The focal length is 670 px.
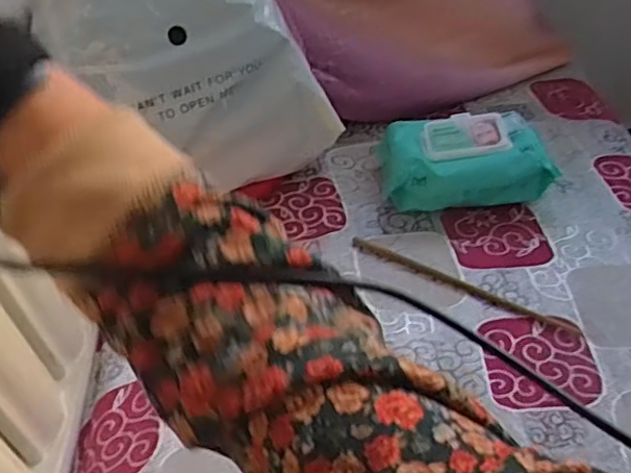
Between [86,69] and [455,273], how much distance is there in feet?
1.38

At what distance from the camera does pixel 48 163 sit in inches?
10.49

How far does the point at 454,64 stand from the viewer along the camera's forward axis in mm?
891

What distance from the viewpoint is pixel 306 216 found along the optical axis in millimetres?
763

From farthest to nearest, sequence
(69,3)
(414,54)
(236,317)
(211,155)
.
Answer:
(414,54), (211,155), (69,3), (236,317)

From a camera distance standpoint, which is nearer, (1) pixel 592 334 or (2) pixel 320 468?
(2) pixel 320 468

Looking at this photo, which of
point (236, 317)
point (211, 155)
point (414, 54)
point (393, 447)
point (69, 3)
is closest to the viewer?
point (393, 447)

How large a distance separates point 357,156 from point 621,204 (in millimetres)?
313

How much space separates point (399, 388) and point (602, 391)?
0.43 metres

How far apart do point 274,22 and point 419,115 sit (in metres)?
0.32

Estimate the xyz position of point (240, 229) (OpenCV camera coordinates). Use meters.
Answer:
(-0.032, -0.003, 0.279)

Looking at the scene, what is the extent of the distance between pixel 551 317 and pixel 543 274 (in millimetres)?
56

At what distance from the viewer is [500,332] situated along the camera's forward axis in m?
0.64

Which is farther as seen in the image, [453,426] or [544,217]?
[544,217]

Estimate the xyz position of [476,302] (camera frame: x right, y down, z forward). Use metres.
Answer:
(0.161, 0.066, 0.668)

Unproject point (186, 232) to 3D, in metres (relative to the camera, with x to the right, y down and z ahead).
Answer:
(-0.052, -0.001, 0.270)

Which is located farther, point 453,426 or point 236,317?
point 236,317

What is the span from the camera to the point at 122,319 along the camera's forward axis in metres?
0.27

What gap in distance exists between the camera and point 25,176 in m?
0.27

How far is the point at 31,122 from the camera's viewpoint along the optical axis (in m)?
0.27

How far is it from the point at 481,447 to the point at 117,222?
16.2 cm

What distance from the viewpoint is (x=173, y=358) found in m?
0.26

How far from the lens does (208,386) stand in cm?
25.1
